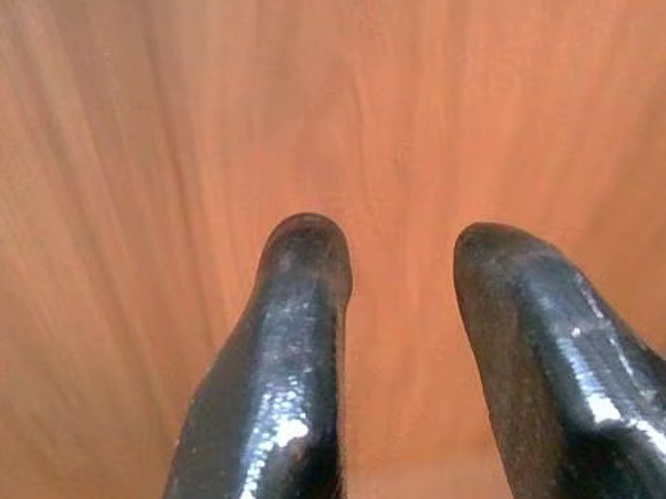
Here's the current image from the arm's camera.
Measured in 3D, the distance from the spot at pixel column 316, row 165 to the spot at pixel column 416, row 165 is forty-four millimetres.
Measured in 3D, the distance from the spot at pixel column 410, row 98 to the spot at pixel column 414, row 139 is twenty-two millimetres.
Measured in 3D, the distance from the spot at pixel column 81, row 464 to the spot at pixel column 599, row 90 is three hundred sixty-five millimetres.
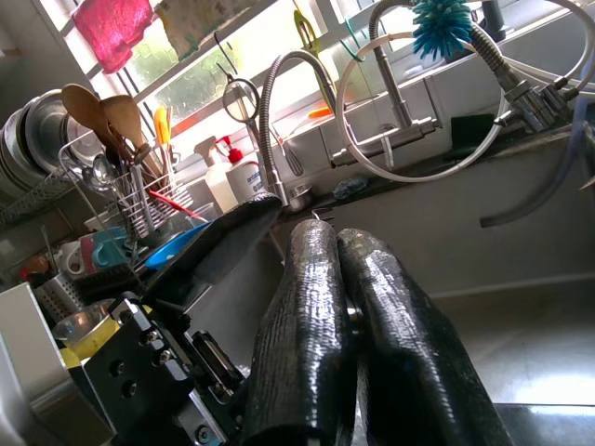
Measured in 3D, the distance from the spot at pixel column 242, row 229 to the spot at pixel column 456, row 276 is five hundred thirty-six millimetres.
Measured in 3D, the distance from the spot at pixel column 231, row 297 to the spot at pixel column 152, row 154 is three hundred fifty-eight millimetres.
Measured in 3D, the distance from the spot at pixel column 31, row 350 to the spot at pixel column 198, row 245 is eighty-two millimetres.
